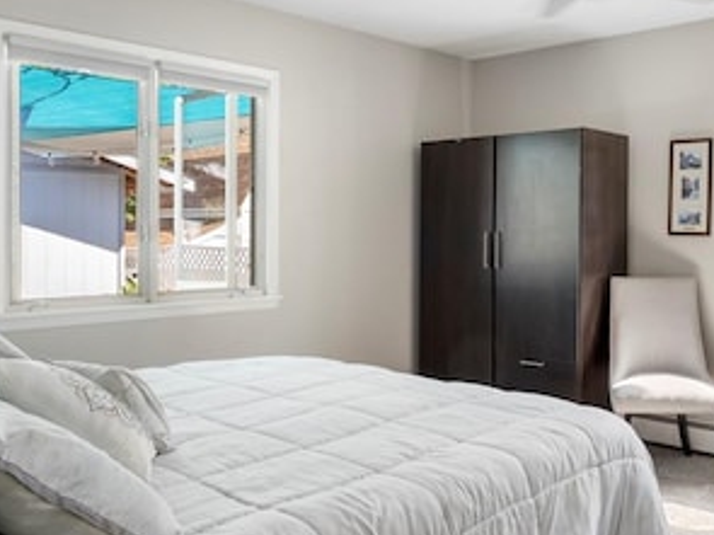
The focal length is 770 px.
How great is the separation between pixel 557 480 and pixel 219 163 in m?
2.96

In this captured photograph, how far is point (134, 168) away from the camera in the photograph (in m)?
4.10

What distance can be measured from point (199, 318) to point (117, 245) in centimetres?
55

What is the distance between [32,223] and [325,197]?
62.9 inches

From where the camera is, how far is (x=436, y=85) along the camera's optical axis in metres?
5.36

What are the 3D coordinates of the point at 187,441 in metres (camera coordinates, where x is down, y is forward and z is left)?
(0.46, 2.19, 0.44)

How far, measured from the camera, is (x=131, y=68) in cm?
399

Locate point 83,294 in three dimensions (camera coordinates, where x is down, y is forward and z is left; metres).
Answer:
(0.12, 4.00, 1.29)

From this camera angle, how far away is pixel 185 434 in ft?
7.42

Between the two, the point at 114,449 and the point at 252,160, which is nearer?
the point at 114,449

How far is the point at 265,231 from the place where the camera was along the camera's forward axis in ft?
14.8

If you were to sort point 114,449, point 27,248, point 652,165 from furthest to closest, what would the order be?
point 652,165, point 27,248, point 114,449

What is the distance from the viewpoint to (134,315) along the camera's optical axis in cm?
400

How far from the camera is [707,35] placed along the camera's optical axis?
13.8 ft

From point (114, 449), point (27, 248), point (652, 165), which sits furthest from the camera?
point (652, 165)

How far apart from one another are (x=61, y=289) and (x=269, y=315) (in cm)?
108

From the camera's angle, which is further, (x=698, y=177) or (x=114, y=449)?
(x=698, y=177)

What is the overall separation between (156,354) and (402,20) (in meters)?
2.32

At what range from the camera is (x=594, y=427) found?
2.28 metres

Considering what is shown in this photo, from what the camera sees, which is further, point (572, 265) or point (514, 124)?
point (514, 124)

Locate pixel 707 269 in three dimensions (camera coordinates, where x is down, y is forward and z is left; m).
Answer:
(0.02, 4.27, -2.05)

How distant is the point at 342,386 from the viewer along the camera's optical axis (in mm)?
2815

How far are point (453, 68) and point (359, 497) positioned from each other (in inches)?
169
